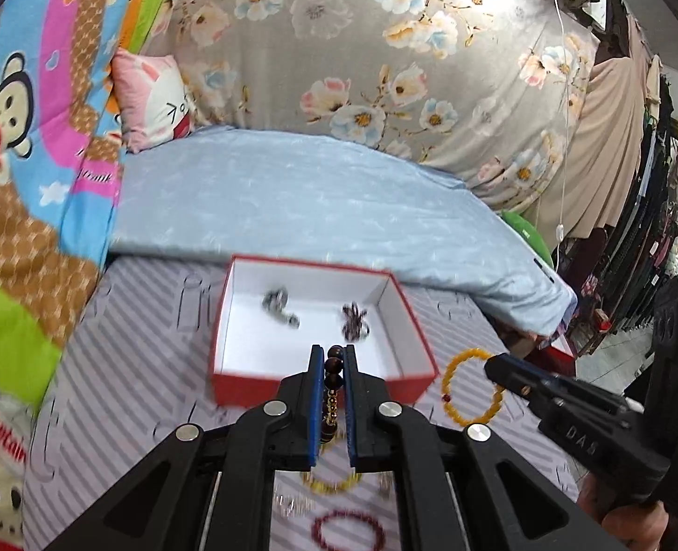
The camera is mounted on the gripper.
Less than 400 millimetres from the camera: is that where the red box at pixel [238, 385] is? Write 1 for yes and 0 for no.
1

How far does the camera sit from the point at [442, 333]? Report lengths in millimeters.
It's about 430 millimetres away.

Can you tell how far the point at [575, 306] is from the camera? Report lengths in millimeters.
736 millimetres.

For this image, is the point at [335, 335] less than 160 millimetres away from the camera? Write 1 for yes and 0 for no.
0

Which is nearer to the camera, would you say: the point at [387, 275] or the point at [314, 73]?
The point at [387, 275] is nearer.

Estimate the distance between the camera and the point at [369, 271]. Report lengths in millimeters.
Approximately 408 millimetres.

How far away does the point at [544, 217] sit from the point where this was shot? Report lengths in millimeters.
Somewhere near 1116 millimetres.

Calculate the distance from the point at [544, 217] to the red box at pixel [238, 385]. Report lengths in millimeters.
Close to 1456 millimetres.

